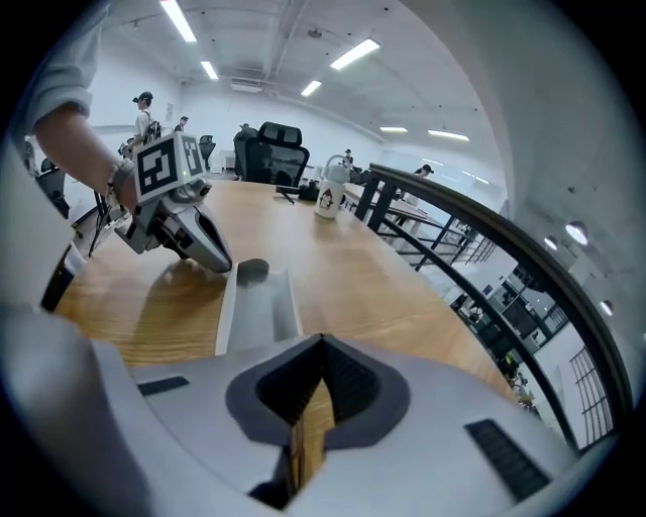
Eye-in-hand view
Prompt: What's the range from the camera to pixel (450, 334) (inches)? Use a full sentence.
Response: The distance from the camera to pixel (450, 334) comes out to 9.3 inches.

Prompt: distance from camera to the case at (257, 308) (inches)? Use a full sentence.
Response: The distance from the camera to the case at (257, 308) is 7.4 inches.

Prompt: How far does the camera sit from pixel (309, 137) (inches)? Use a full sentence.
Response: The distance between the lens and pixel (309, 137) is 162.7 inches.

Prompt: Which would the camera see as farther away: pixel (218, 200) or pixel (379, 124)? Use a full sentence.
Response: For pixel (218, 200) versus pixel (379, 124), the deeper object is pixel (379, 124).

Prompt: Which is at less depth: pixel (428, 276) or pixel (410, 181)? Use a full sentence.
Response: In this photo, of pixel (428, 276) and pixel (410, 181), the one closer to the camera is pixel (410, 181).

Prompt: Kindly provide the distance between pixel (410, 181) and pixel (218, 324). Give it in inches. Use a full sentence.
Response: The 3D distance between pixel (410, 181) and pixel (218, 324) comes to 29.1 inches.

